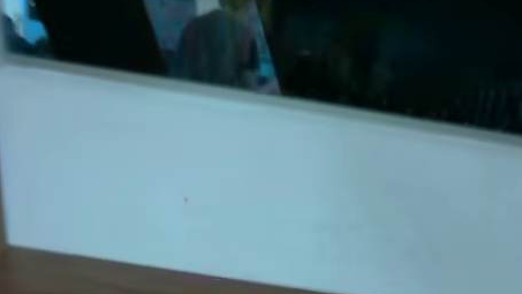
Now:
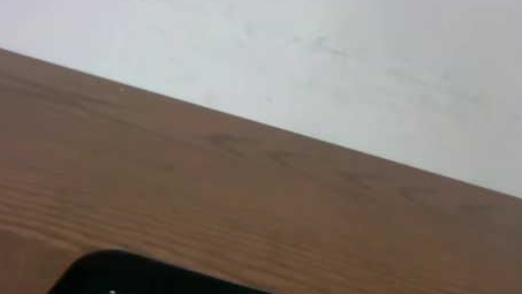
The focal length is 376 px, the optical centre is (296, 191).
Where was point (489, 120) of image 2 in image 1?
[473, 263]
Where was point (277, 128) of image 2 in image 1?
[303, 290]
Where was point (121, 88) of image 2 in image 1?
[188, 277]
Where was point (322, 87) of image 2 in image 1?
[333, 257]
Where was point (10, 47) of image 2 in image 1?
[114, 258]
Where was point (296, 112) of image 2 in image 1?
[316, 276]
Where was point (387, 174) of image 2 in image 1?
out of view
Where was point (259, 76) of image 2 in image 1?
[285, 256]
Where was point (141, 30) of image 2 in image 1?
[199, 237]
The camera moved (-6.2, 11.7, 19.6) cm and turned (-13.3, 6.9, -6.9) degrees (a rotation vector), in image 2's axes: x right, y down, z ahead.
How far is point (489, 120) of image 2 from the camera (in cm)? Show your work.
Same point in image 1: (473, 263)
Lens distortion: small
Corrected for the turn = (473, 263) rotated by (13.3, -6.9, 6.9) degrees = (413, 190)
Parallax in x = 413 - 489 = -76 px
Pixels from centre = 413 - 296 = 117 px
Depth = (focal length · move right - pixels from centre · move ahead) / parallax = (376 · (-6.2) - 117 · 19.6) / (-76) = (-2331.2 - 2293.2) / (-76) = -4624.4 / (-76) = 60.8 cm
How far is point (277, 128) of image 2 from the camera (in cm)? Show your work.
Same point in image 1: (303, 290)
Lens distortion: small
Corrected for the turn = (303, 290) rotated by (13.3, -6.9, 6.9) degrees = (252, 198)
Parallax in y = 198 - 128 = 70 px
Pixels from centre = 198 - 191 = 7 px
Depth = (focal length · move down - pixels from centre · move ahead) / parallax = (376 · 11.7 - 7 · 19.6) / 70 = (4399.2 - 137.2) / 70 = 4262 / 70 = 60.9 cm
